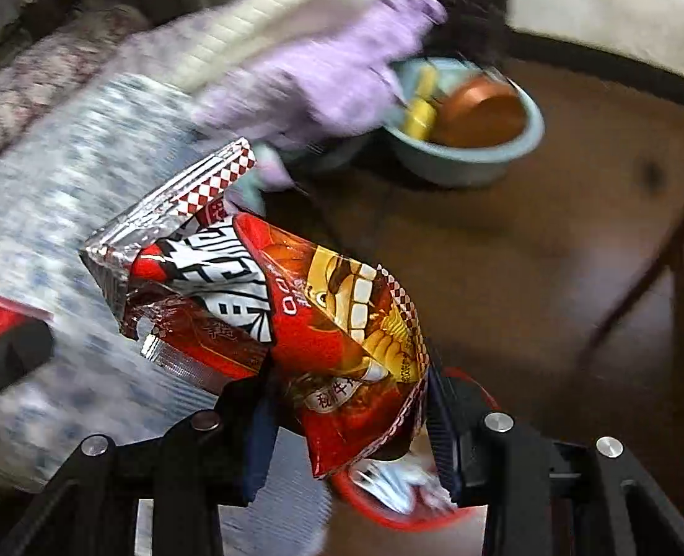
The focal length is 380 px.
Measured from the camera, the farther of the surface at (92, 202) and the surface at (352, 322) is the surface at (92, 202).
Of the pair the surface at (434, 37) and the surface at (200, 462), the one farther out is the surface at (434, 37).
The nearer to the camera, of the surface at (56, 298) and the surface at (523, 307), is the surface at (56, 298).
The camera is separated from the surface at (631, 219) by 707 millimetres.
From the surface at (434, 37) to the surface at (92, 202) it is 1070 millimetres.
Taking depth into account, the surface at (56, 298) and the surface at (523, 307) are 706 millimetres apart.
